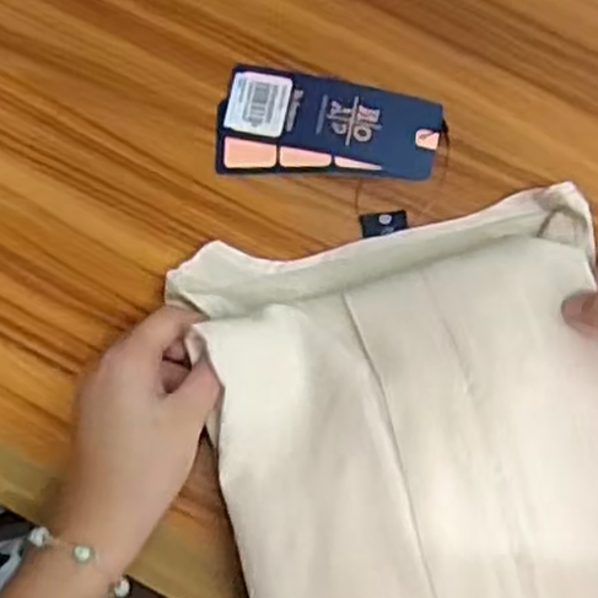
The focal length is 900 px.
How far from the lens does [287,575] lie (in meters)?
0.42

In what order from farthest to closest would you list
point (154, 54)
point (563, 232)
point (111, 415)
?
1. point (154, 54)
2. point (563, 232)
3. point (111, 415)

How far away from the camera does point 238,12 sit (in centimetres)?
52.5

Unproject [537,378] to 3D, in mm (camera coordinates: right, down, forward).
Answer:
(116, 39, 431)

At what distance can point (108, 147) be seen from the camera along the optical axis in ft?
1.67

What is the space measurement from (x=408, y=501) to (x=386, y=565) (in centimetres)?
3.2

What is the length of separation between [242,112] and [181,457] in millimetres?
201

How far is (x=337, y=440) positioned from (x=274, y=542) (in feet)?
0.19

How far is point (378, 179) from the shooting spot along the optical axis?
0.50m

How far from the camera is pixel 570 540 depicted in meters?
0.42

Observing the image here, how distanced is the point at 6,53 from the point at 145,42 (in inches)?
3.07

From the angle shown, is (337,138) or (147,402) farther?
(337,138)

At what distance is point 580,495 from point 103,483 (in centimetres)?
22.4

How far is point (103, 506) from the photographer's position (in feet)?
1.28

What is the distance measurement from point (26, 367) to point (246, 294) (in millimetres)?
124

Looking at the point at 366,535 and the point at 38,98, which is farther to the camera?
the point at 38,98

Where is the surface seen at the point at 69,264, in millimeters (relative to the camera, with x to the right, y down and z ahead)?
(-125, -19, 495)

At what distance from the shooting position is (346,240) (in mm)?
491

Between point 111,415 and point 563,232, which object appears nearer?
point 111,415

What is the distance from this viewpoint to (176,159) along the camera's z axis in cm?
50.7

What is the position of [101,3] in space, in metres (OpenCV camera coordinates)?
(-0.113, -0.169, 0.525)

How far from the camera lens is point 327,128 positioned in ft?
1.64

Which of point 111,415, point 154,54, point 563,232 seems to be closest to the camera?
point 111,415
